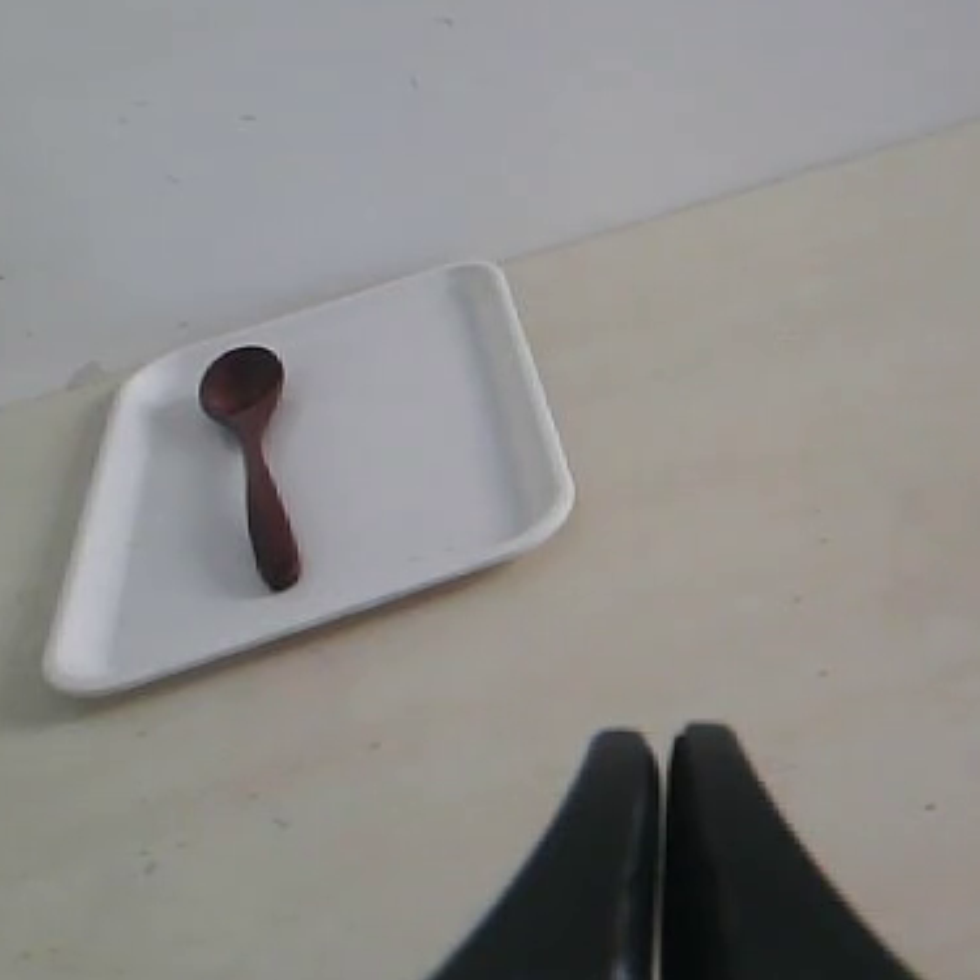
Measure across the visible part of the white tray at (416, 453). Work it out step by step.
Physical size ~ 19.8 cm
Opposite edges: (74, 546), (542, 390)
Apparent size = sqrt((542 - 74)**2 + (546 - 390)**2) = 493 px
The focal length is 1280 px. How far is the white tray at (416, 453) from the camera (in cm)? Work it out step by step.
Depth = focal length * physical size / apparent size = 1280 * 19.8 / 493 = 51.4 cm
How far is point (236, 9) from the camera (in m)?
0.58
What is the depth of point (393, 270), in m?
0.67
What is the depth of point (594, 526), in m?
0.47
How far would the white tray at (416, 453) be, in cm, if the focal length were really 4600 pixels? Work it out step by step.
Depth = focal length * physical size / apparent size = 4600 * 19.8 / 493 = 184.7 cm
